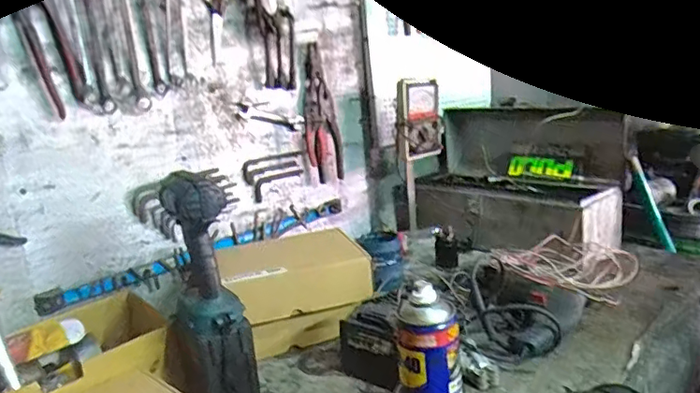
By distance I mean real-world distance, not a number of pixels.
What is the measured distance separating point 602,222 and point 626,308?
258mm

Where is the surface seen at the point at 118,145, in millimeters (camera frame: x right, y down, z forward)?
(-388, -85, 924)

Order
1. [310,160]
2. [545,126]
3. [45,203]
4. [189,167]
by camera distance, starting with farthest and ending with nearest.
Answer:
[545,126], [310,160], [189,167], [45,203]

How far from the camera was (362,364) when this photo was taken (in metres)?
0.81

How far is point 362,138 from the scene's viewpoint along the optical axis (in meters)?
1.32

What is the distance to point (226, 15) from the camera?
1.04 meters

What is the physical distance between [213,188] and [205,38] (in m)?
0.44

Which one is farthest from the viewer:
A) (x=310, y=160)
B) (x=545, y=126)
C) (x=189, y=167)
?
(x=545, y=126)

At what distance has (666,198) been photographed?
50.80 inches

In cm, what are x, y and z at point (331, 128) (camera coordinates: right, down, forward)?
(-4.0, -14.9, 121.3)

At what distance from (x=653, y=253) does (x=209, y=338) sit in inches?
37.77

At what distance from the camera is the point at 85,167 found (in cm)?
89.8

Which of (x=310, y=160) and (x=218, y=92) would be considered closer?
(x=218, y=92)

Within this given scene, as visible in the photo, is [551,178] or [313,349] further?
[551,178]

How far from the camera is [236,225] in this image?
3.560 feet

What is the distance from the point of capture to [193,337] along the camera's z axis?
74.9 centimetres

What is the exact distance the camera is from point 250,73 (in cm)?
108.6

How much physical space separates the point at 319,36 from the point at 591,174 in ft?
2.37

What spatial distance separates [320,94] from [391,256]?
0.38 meters

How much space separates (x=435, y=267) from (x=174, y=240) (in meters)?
0.54

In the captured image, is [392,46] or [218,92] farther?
[392,46]

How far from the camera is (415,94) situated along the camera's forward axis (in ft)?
4.01

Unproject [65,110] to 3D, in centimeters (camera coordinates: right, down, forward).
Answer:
(-43.9, -13.2, 85.0)
